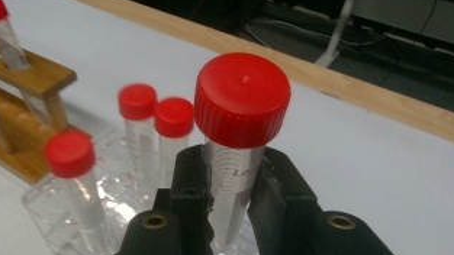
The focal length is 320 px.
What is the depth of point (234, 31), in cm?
173.4
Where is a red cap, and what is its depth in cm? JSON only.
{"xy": [68, 149], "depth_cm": 13.7}
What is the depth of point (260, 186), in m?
0.09
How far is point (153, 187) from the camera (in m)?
0.20
